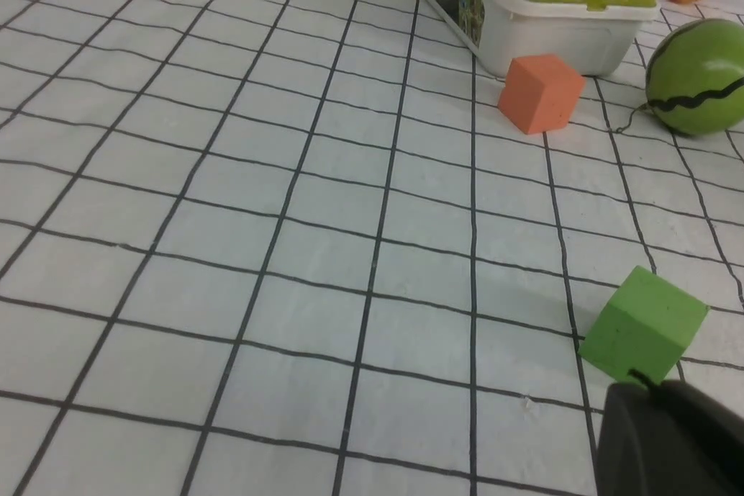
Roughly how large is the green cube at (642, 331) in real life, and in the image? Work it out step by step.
Real size ~ 4.8 cm
Edges: (612, 378), (673, 285)
Apparent size = sqrt((673 - 612)**2 + (378 - 285)**2) = 111 px
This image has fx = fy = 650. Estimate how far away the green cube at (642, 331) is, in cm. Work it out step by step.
Distance from the camera = focal length * real size / apparent size = 650 * 4.8 / 111 = 28.1 cm
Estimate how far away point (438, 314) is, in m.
0.29
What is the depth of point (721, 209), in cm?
40.5
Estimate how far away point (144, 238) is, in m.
0.29
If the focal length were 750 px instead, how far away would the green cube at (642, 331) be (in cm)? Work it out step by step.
Distance from the camera = focal length * real size / apparent size = 750 * 4.8 / 111 = 32.4 cm
